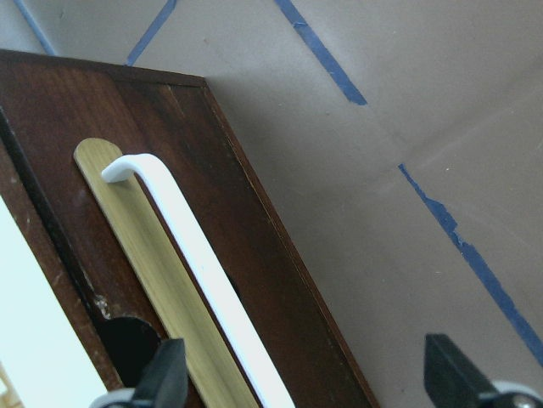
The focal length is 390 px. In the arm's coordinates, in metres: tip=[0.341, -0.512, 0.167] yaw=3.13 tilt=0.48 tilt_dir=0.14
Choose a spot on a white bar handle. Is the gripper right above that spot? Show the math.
White bar handle: pixel (243, 339)
Spot straight below the gripper: (386, 245)
Gap right in the picture ~ -0.032 m
Gap up in the picture ~ -0.005 m
Picture right, in the arm's axes = (cos(yaw), sin(yaw)) = (cos(3.13), sin(3.13)) = (-1.000, 0.012)
Picture up, in the arm's axes = (-sin(yaw), cos(yaw)) = (-0.012, -1.000)
Move = gap right * picture right + gap up * picture up = -0.032 * (-1.000, 0.012) + (-0.005) * (-0.012, -1.000) = (0.032, 0.005) m
New position = tip + move = (0.341, -0.512) + (0.032, 0.005) = (0.373, -0.507) m
Length of the move = sqrt(0.032**2 + 0.005**2) = 0.032 m
Lined up (within 0.02 m)? 0.032 >= 0.02, so no
